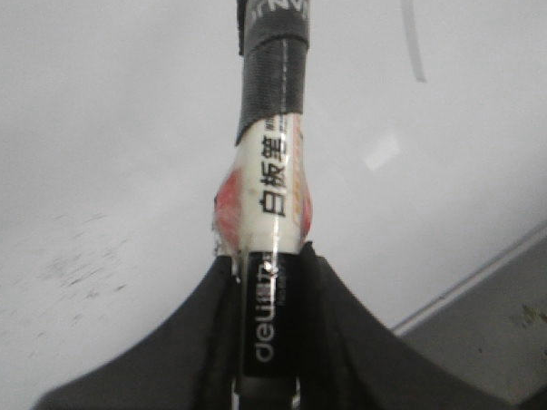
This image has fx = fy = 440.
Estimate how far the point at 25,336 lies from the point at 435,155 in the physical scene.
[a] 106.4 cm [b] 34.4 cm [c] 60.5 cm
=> b
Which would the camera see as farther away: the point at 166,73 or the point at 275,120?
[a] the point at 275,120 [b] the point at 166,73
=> b
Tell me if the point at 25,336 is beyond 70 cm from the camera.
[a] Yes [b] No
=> b
